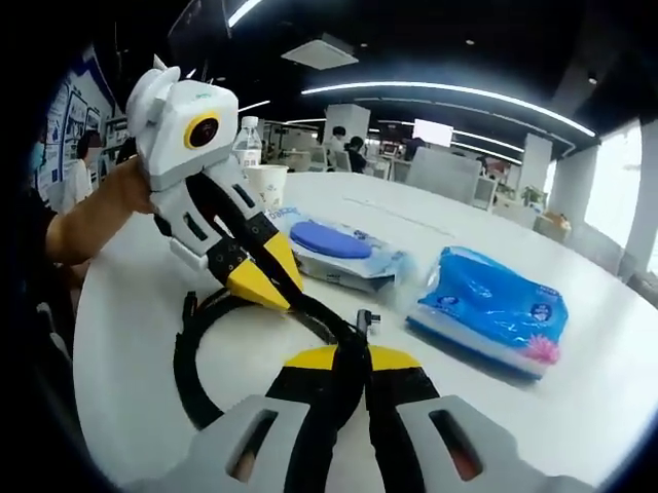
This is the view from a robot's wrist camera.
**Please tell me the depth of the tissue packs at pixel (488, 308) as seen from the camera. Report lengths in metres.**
That's 0.144 m.

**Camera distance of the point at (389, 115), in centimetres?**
Approximately 447.2 cm.

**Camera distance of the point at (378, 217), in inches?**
About 17.3 in from the camera.

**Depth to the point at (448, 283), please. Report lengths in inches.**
The camera is 6.5 in from the point at (448, 283).

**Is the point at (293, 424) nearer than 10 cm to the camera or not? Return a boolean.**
true

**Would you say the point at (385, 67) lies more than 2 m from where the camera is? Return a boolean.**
true

